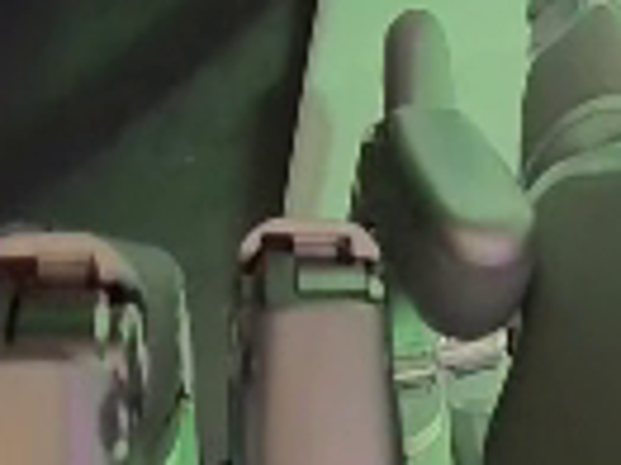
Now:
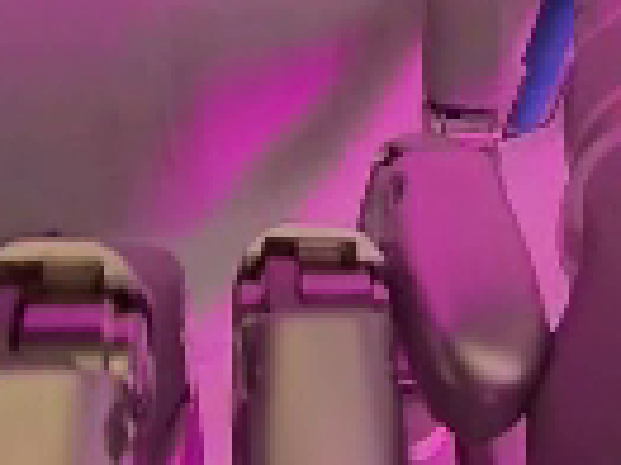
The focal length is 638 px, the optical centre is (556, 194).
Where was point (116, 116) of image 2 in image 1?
out of view
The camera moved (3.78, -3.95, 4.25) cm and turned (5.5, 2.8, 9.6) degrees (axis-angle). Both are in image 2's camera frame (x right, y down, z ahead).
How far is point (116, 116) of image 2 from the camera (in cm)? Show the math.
In image 1: out of view, so can't triangulate
Depth ~ 8.9 cm
